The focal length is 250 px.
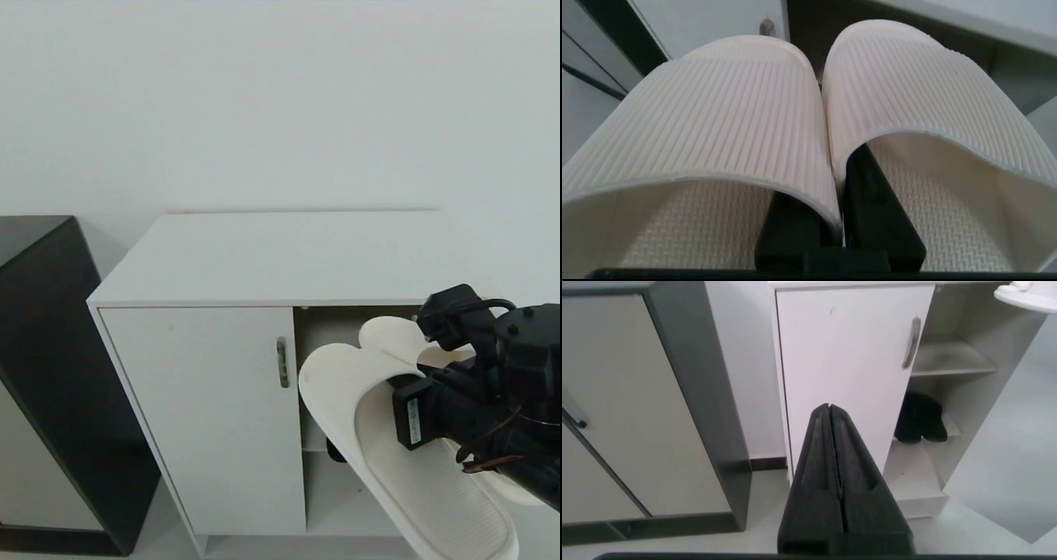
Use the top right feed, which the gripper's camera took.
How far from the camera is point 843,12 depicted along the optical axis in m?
0.446

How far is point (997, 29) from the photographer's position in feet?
1.183

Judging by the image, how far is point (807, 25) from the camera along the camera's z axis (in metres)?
0.504

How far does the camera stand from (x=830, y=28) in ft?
1.595

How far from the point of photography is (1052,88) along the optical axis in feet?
1.310
